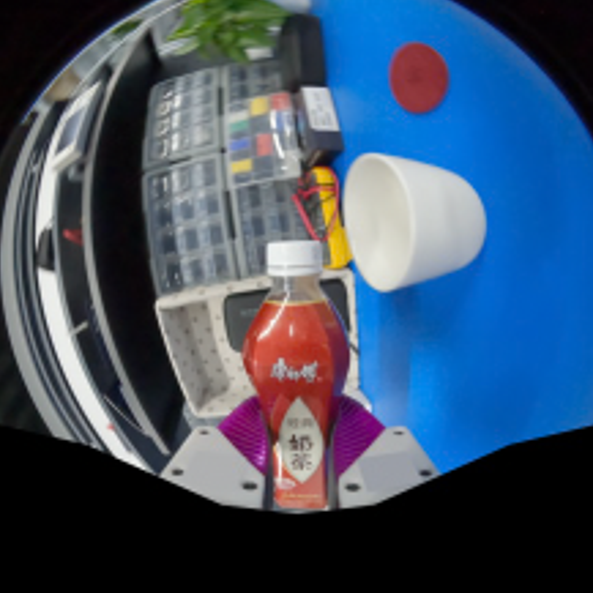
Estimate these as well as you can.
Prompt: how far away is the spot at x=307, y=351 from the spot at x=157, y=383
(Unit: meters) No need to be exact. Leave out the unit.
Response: 0.52

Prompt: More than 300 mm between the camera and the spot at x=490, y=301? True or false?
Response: False.

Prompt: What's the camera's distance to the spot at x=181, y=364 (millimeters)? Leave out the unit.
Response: 406

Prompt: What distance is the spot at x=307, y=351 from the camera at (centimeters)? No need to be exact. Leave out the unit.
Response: 9

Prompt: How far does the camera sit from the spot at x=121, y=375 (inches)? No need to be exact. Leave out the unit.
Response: 13

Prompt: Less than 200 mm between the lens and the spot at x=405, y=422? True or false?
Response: False.

